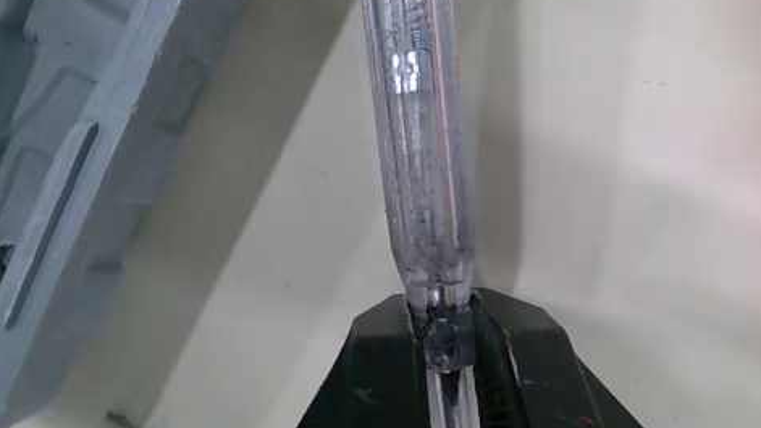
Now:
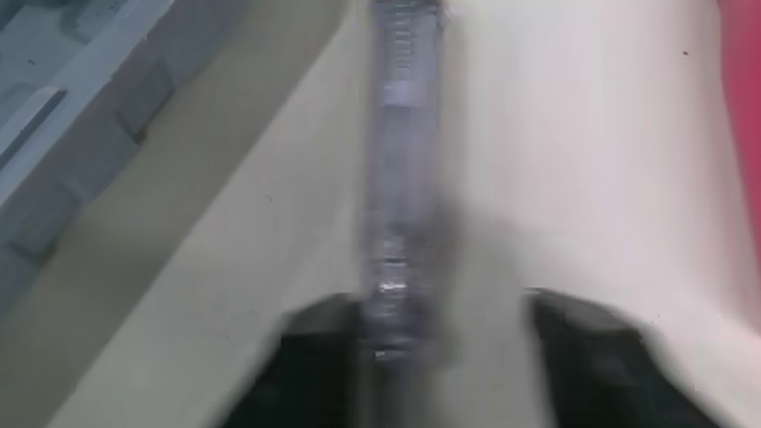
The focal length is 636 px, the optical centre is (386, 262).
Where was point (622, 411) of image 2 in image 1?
on the gripper
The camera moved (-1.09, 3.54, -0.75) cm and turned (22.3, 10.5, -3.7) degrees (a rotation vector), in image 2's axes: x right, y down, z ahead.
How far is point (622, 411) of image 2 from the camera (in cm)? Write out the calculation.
Match in image 1: it moves with the camera, so can't triangulate
Depth ~ 6.7 cm
